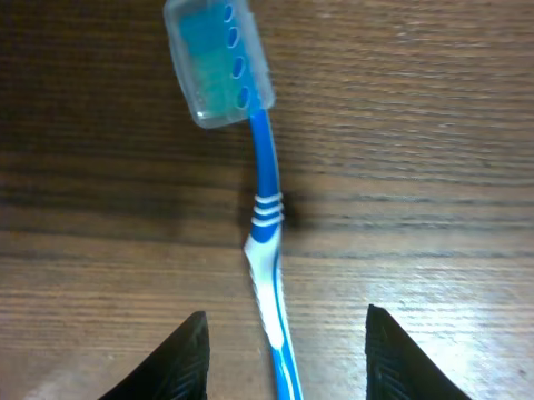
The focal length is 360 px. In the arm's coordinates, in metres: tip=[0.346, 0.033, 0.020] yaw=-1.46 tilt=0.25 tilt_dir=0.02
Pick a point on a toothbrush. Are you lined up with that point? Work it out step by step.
Toothbrush: pixel (216, 48)
Where the gripper would land: (271, 284)
Gap right in the picture ≈ -0.015 m
Gap up in the picture ≈ 0.074 m
Picture right, in the arm's axes = (cos(yaw), sin(yaw)) = (cos(-1.46), sin(-1.46)) = (0.111, -0.994)
Picture up, in the arm's axes = (-sin(yaw), cos(yaw)) = (0.994, 0.111)
Move = gap right × picture right + gap up × picture up = -0.015 × (0.111, -0.994) + 0.074 × (0.994, 0.111) = (0.072, 0.023) m
Target = tip + move = (0.346, 0.033) + (0.072, 0.023) = (0.418, 0.056) m
Distance to move = √(0.072² + 0.023²) = 0.076 m
Lined up (within 0.02 m)? 0.076 ≥ 0.02, so no
